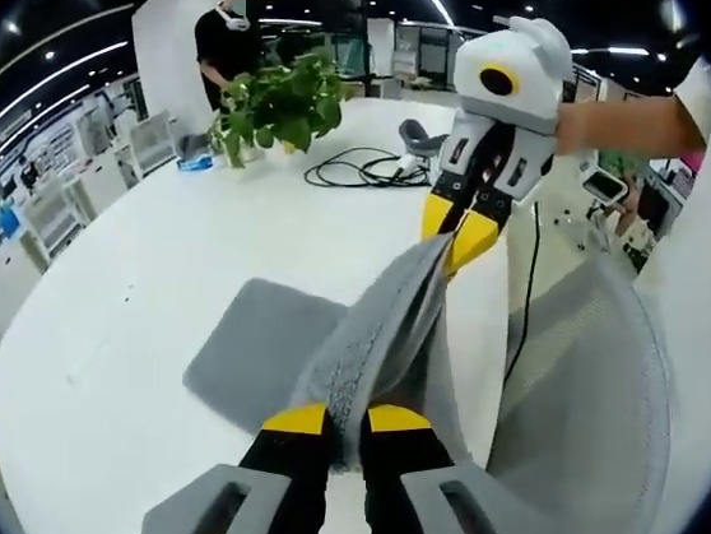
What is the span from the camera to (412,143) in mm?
686

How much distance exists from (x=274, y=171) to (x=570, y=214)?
9.045 feet

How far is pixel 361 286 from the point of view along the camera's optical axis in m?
0.381

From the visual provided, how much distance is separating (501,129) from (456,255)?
0.392 feet

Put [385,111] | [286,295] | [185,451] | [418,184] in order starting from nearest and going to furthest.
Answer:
[185,451] < [286,295] < [418,184] < [385,111]

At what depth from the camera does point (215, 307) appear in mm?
354

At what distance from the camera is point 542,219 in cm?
195.6

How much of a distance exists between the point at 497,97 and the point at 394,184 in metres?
0.447

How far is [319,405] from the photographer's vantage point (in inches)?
3.93

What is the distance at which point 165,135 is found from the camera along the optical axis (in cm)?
194.9

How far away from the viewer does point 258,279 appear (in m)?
0.392

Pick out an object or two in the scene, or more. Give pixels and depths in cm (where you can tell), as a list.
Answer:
- round white table [122,289]
- potted plant [277,98]: 52.2 cm
- grey towel [277,347]: 31.1 cm
- coiled black cable [366,167]

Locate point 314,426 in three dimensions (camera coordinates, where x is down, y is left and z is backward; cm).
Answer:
(5.7, 1.5, -8.4)

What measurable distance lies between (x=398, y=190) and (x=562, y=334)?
441 millimetres

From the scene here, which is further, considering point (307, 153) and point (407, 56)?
point (407, 56)

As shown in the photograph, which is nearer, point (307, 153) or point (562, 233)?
point (307, 153)

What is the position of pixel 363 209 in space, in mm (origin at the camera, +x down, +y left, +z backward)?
(-112, -16, -520)

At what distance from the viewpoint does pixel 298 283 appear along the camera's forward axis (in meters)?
0.386
